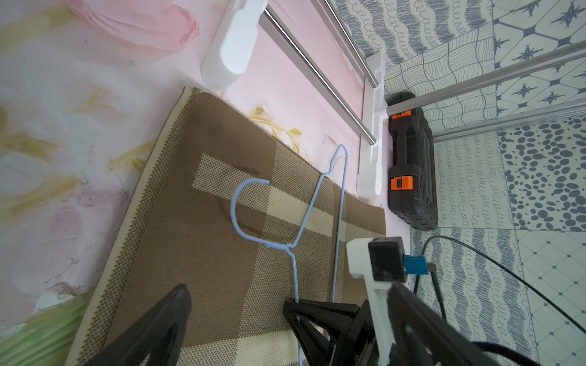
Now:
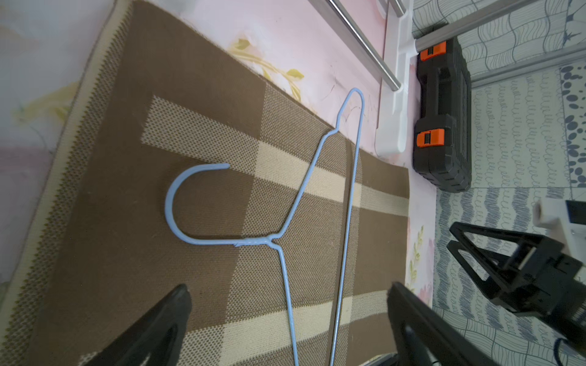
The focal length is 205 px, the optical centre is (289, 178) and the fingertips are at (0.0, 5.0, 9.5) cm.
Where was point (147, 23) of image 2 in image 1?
[203, 104]
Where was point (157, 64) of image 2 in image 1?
[207, 132]
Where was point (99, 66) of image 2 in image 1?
[168, 132]
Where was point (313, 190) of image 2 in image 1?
[310, 226]
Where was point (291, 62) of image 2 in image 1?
[293, 123]
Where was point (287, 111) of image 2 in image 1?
[291, 163]
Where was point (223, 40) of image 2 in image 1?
[246, 109]
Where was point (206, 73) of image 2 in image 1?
[237, 137]
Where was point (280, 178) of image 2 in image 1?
[285, 215]
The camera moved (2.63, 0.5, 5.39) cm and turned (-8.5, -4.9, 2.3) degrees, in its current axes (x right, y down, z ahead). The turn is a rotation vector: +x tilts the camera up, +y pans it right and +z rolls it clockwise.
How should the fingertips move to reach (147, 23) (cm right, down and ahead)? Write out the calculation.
In image 1: (203, 104)
Lens distortion: small
With the camera's turn undone = (203, 104) rotated by (8.5, 4.9, -2.3) degrees = (215, 74)
Parallax in x = 215 - 147 = 68 px
Pixels from centre = 215 - 289 = -74 px
Depth = (focal length * move right - pixels from centre * move ahead) / parallax = (205 * 2.63 - (-74) * 5.39) / 68 = (539.15 - (-398.86)) / 68 = 938.01 / 68 = 13.8 cm
Right of the camera: about -9.5 cm
Down from the camera: about -9.8 cm
Offset = (right, down, depth) - fingertips = (-9.5, -9.8, 13.8) - (0.0, 5.0, 9.5) = (-9.5, -14.8, 4.3) cm
Is that point where the fingertips would close? no
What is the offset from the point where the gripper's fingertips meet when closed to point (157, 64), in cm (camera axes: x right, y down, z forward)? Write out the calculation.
In image 1: (207, 132)
Lens distortion: small
With the camera's turn undone = (207, 132) rotated by (8.5, 4.9, -2.3) degrees = (221, 104)
Parallax in x = 221 - 157 = 64 px
Pixels from centre = 221 - 289 = -68 px
Depth = (focal length * move right - pixels from centre * move ahead) / parallax = (205 * 2.63 - (-68) * 5.39) / 64 = (539.15 - (-366.52)) / 64 = 905.67 / 64 = 14.2 cm
Right of the camera: about -9.1 cm
Down from the camera: about -7.4 cm
Offset = (right, down, depth) - fingertips = (-9.1, -7.4, 14.2) - (0.0, 5.0, 9.5) = (-9.1, -12.4, 4.7) cm
Is that point where the fingertips would close? no
